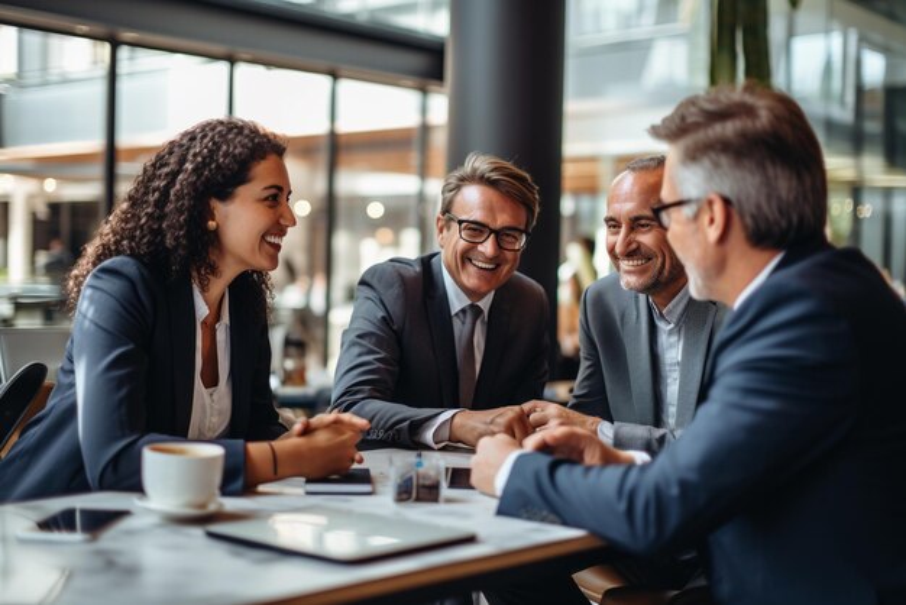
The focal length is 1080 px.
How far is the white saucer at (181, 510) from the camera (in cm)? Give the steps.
Edges: (134, 504), (223, 507)
Physical span across the view ≈ 13.3 cm
Span in pixels = √((223 - 134)² + (507 - 504)²) = 89 px
Distance from the camera = focal length · physical span / span in pixels = 1080 · 13.3 / 89 = 161.4 cm
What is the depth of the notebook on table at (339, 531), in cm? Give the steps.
Edges: (206, 527), (475, 537)
Physical span across the view ≈ 38.1 cm
Span in pixels = √((475 - 206)² + (537 - 527)²) = 269 px
Distance from the camera = focal length · physical span / span in pixels = 1080 · 38.1 / 269 = 153.0 cm
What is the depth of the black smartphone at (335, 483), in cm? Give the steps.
Edges: (304, 482), (372, 482)
Physical span across the view ≈ 12.1 cm
Span in pixels = 372 - 304 = 68 px
Distance from the camera = focal length · physical span / span in pixels = 1080 · 12.1 / 68 = 192.2 cm
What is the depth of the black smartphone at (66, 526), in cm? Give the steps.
Edges: (17, 536), (129, 511)
Physical span across the view ≈ 16.6 cm
Span in pixels = √((129 - 17)² + (536 - 511)²) = 115 px
Distance from the camera = focal length · physical span / span in pixels = 1080 · 16.6 / 115 = 155.9 cm
